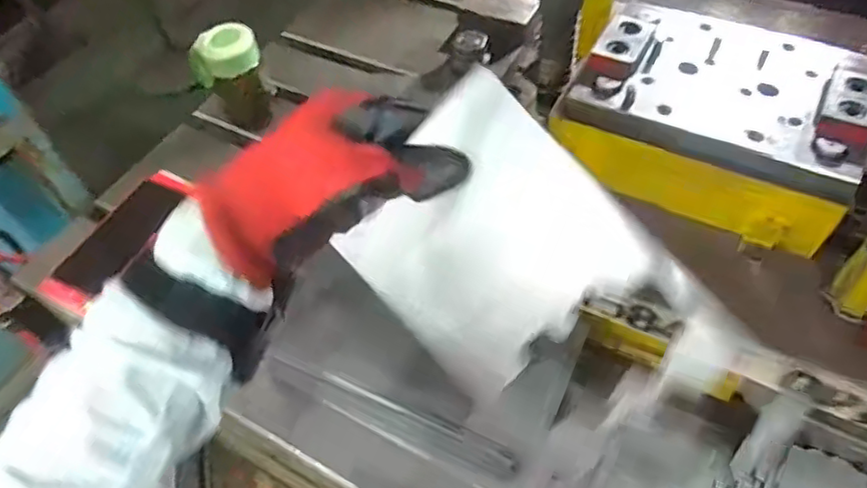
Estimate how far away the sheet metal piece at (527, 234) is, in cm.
32.2
